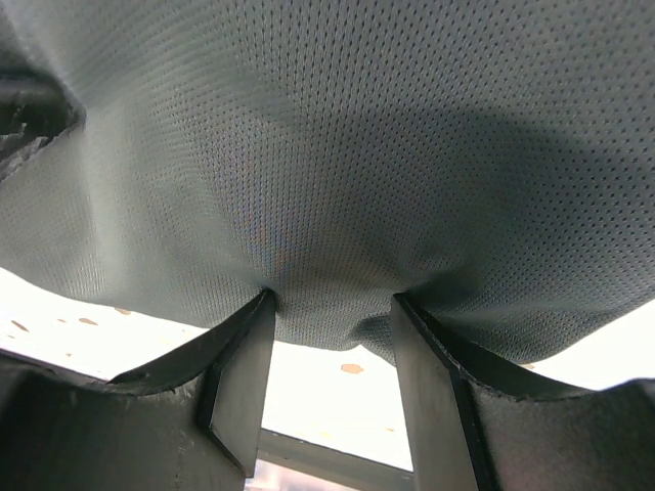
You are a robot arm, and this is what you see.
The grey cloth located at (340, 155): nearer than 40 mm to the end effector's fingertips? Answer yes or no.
no
